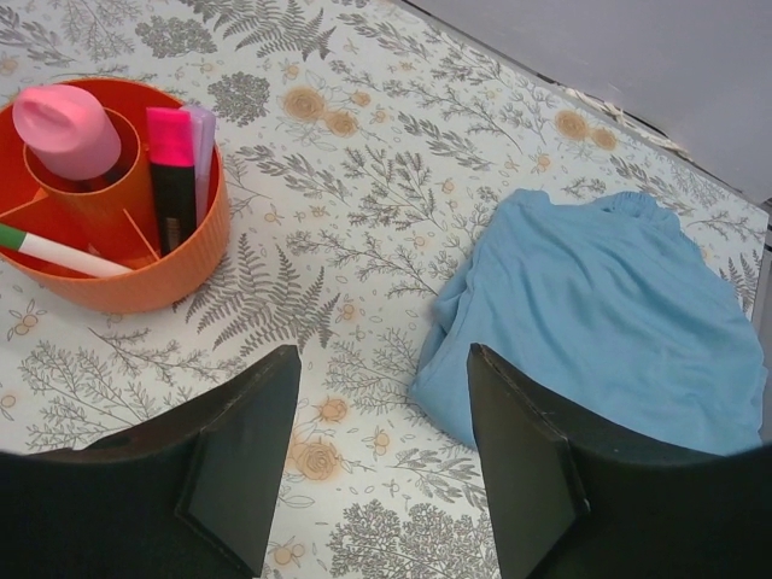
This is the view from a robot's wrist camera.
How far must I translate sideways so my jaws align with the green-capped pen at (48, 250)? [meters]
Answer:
Best guess: 0.204 m left.
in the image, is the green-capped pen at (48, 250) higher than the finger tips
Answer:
Yes.
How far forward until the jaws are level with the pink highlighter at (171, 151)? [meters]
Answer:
0.173 m forward.
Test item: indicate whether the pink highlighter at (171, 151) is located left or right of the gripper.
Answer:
The answer is left.
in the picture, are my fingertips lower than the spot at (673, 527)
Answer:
No.
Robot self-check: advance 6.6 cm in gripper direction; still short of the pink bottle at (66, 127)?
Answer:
Yes.
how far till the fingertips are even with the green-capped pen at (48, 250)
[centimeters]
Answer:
Around 12.1 cm to go.
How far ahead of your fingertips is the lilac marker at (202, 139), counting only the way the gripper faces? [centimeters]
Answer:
About 19.0 cm, forward only.
